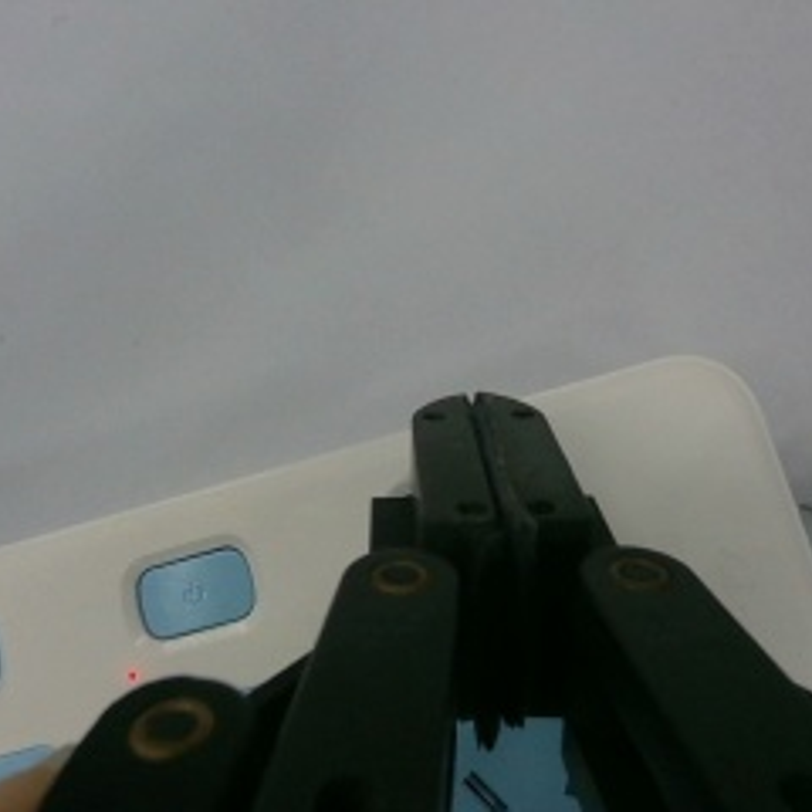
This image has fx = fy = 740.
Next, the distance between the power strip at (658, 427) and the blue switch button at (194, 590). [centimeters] About 7.6cm.
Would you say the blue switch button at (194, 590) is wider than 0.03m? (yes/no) No.
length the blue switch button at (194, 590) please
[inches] About 0.7in.
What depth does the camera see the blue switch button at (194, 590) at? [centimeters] About 11.4cm.
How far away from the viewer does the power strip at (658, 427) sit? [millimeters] About 115mm.
